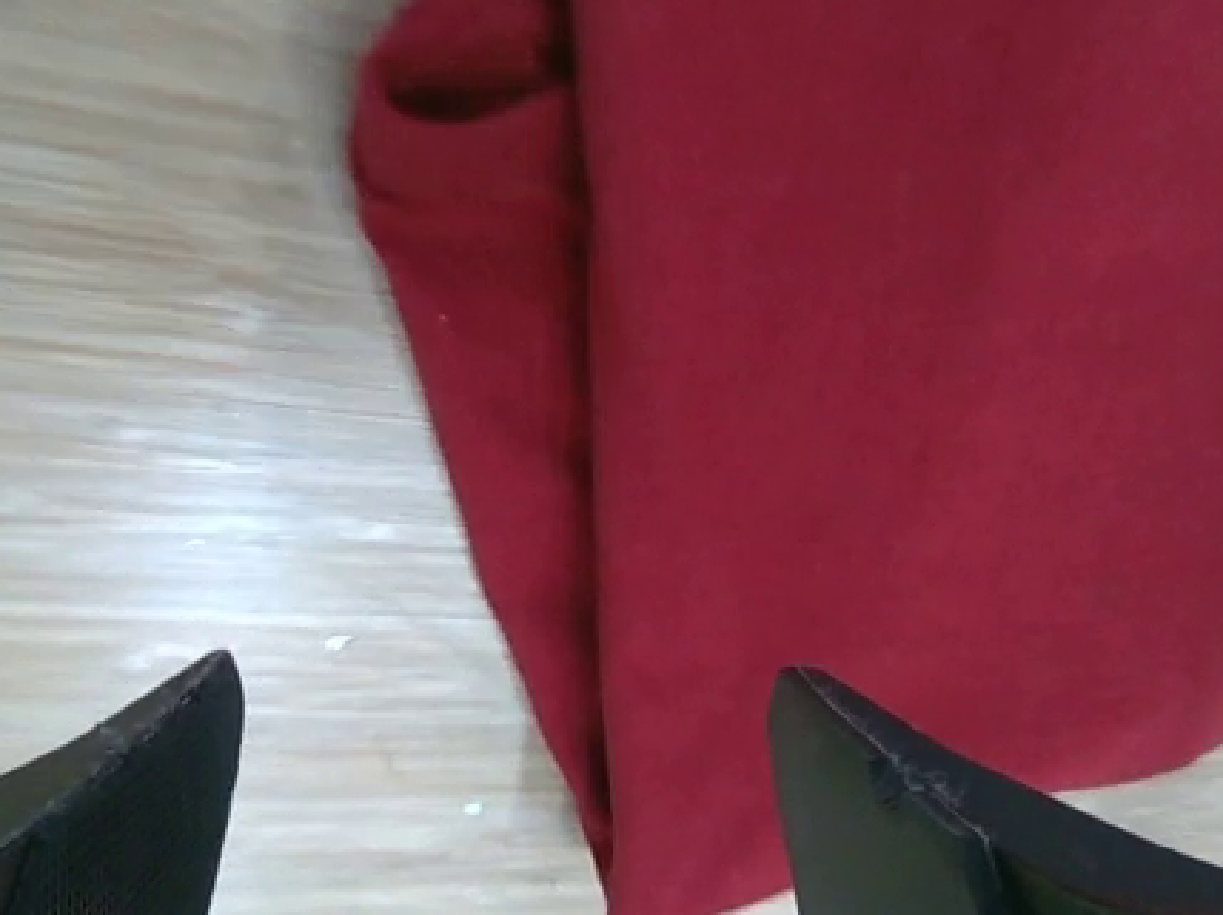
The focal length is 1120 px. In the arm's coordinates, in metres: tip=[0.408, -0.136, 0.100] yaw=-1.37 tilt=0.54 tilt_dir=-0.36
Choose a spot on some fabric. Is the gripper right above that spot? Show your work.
Fabric: at (913, 255)
Spot straight below the gripper: (381, 462)
Offset right in the picture ≈ 0.107 m
Offset up in the picture ≈ 0.039 m
Picture right, in the arm's axes = (cos(yaw), sin(yaw)) = (cos(-1.37), sin(-1.37)) = (0.199, -0.980)
Picture up, in the arm's axes = (-sin(yaw), cos(yaw)) = (0.980, 0.199)
Move = offset right · picture right + offset up · picture up = 0.107 · (0.199, -0.980) + 0.039 · (0.980, 0.199) = (0.060, -0.097) m
New position = tip + move = (0.408, -0.136) + (0.060, -0.097) = (0.468, -0.233) m
Length of the move = √(0.060² + (-0.097)²) = 0.114 m
Lined up (within 0.02 m)? 0.114 ≥ 0.02, so no
